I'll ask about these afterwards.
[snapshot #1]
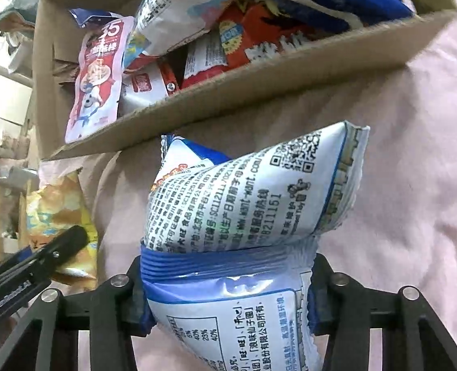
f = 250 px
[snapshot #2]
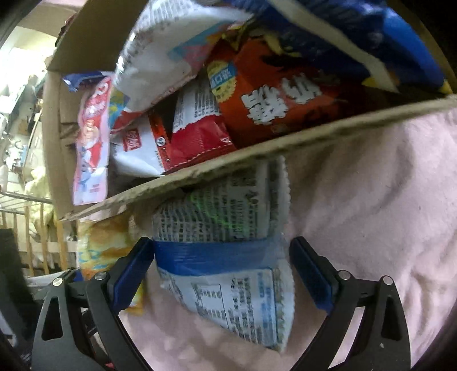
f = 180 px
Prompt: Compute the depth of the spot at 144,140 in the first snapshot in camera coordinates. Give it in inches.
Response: 8.5 inches.

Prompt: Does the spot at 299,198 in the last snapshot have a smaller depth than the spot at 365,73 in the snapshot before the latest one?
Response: Yes.

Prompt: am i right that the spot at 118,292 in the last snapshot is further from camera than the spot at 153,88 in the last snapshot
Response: No.

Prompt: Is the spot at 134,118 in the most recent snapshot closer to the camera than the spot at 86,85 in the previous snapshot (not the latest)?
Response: Yes.

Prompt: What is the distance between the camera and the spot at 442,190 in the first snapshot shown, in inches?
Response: 4.2 inches.

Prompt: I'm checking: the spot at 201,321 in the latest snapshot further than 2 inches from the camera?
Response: Yes.

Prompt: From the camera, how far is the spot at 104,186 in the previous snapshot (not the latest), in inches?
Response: 9.3 inches.

